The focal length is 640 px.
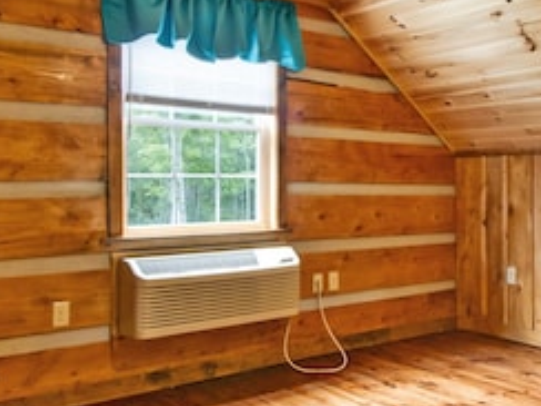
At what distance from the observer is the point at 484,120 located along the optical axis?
4.19 metres

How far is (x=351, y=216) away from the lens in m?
4.21

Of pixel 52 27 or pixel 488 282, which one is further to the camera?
pixel 488 282

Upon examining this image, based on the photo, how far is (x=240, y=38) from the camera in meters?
3.66

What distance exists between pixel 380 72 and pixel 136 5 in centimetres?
171

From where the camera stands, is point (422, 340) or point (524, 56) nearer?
point (524, 56)

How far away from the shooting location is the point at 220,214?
12.6 ft

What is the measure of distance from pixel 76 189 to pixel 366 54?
2065 mm

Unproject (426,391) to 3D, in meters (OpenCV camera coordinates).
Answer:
(0.85, 1.01, 3.37)

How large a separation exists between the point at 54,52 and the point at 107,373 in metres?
1.63

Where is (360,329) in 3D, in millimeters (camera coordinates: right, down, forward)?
(626, 847, 4277)

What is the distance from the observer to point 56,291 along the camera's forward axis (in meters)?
3.31

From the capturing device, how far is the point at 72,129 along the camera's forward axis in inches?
131

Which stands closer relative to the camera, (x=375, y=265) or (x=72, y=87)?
(x=72, y=87)

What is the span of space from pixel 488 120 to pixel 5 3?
9.53 ft

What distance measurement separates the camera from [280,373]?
3.83m

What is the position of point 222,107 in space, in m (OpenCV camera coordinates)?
(-0.25, -0.56, 3.78)

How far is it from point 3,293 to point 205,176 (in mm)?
1188

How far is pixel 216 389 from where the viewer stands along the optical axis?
11.8 feet

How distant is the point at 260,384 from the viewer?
3.64 metres

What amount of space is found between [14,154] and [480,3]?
2.43 metres
